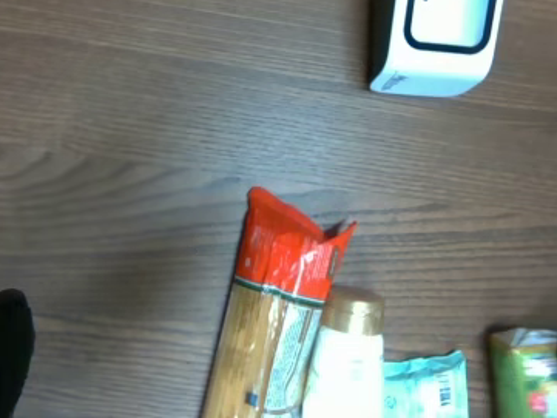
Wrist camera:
Query: How far must the end effector travel sideways and vertically to aim directly at the green packet near (425,380) (inches)?
Result: 4.4 in to the right and 11.1 in down
